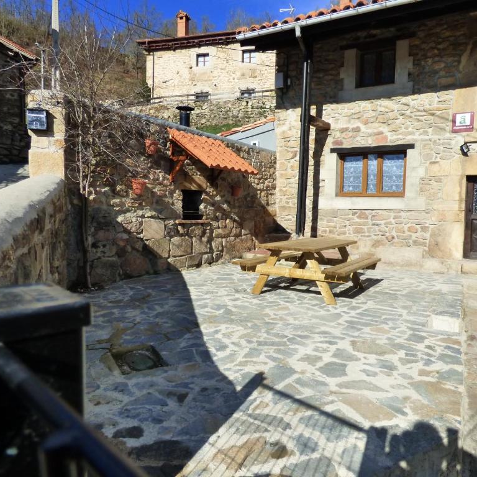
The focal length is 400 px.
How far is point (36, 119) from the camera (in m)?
4.867
